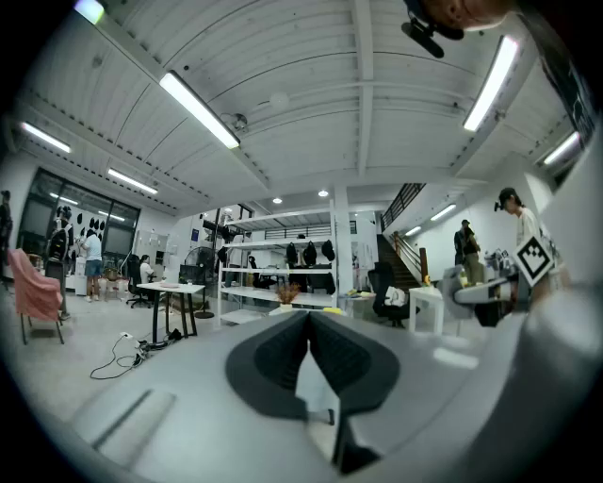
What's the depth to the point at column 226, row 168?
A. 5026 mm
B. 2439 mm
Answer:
B
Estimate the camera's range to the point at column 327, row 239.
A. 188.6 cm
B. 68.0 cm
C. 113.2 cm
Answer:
A
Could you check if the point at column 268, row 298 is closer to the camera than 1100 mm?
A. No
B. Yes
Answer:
A
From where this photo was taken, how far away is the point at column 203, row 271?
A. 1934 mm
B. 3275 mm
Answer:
B
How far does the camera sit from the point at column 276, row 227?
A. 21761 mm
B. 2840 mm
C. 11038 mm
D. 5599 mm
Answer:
B
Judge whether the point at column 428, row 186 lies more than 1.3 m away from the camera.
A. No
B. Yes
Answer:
B
